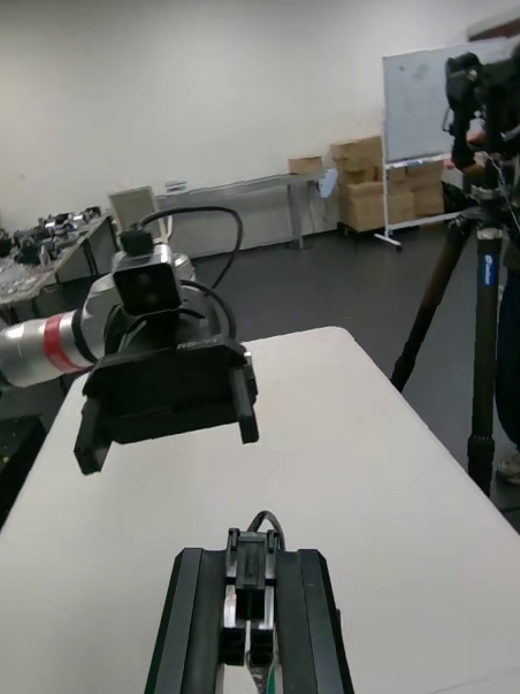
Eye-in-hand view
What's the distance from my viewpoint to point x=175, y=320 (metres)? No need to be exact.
0.36
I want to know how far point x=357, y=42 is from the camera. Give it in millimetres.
4409
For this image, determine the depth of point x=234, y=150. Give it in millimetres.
4653
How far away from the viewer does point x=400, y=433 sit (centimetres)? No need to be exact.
79
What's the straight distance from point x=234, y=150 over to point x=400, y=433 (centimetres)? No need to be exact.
447
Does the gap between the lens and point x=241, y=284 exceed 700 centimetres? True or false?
False
